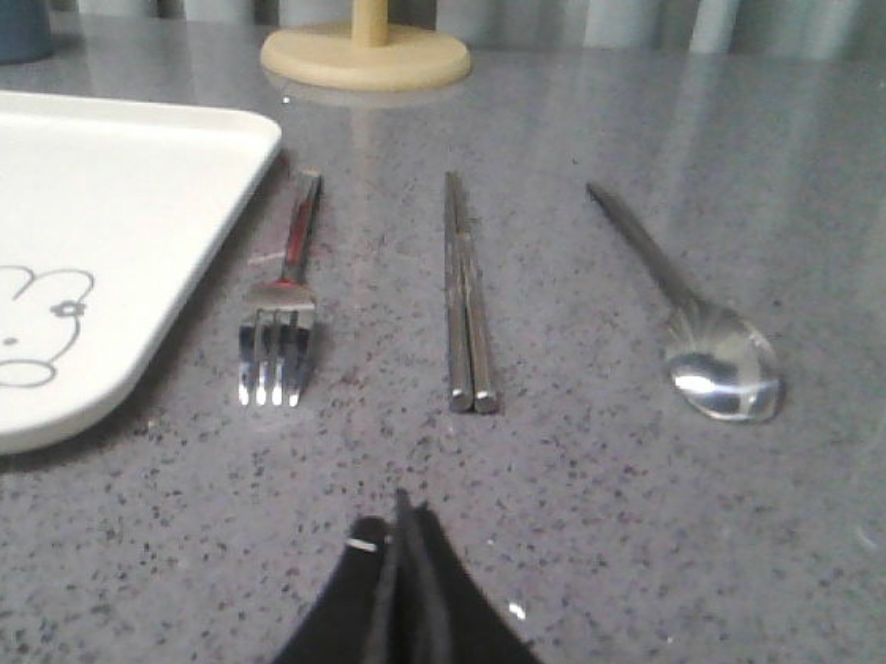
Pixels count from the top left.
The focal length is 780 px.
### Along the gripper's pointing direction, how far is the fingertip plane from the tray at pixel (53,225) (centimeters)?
The tray is 22.1 cm ahead.

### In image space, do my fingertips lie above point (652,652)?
Yes.

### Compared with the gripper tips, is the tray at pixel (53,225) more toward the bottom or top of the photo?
The tray at pixel (53,225) is closer to the top edge than the gripper tips.

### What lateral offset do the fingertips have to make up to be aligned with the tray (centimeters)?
About 14.0 cm to the left.

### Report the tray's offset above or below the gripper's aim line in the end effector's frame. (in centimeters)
1.0 cm up.

